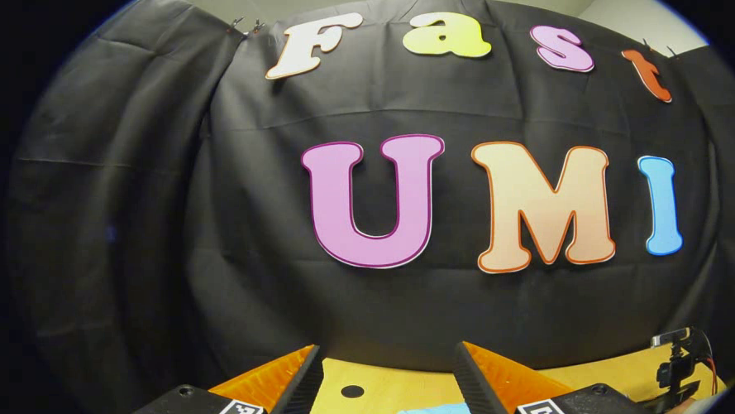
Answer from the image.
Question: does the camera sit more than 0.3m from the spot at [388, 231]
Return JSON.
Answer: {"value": true}

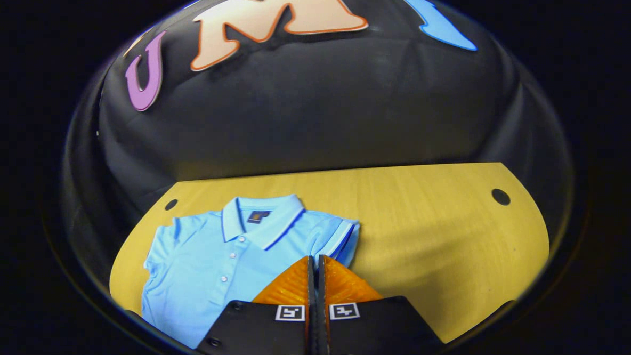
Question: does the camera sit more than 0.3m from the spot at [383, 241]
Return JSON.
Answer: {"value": false}

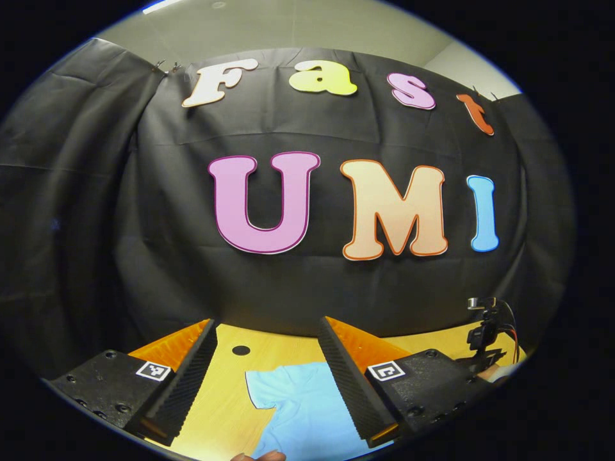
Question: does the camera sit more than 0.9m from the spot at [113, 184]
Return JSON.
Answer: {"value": false}

